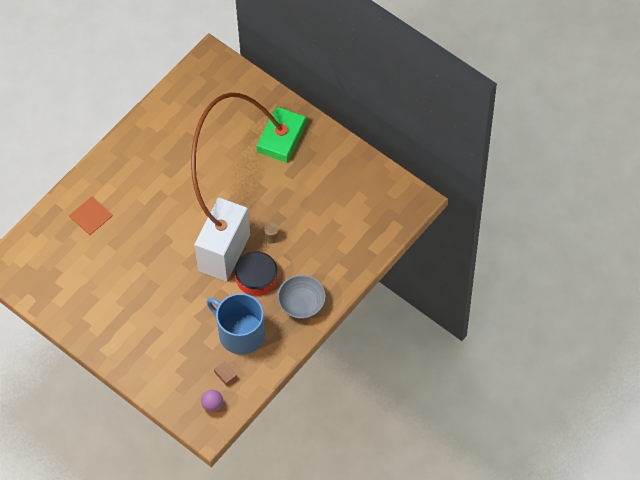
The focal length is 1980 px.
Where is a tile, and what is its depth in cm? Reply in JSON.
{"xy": [90, 215], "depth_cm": 404.4}
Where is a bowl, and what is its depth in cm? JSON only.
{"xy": [301, 296], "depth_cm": 394.9}
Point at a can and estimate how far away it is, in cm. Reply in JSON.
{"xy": [256, 273], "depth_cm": 394.0}
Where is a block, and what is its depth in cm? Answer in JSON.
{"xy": [225, 373], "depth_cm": 385.8}
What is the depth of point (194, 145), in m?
3.84
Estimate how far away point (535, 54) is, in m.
5.22
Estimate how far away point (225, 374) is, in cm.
385.7
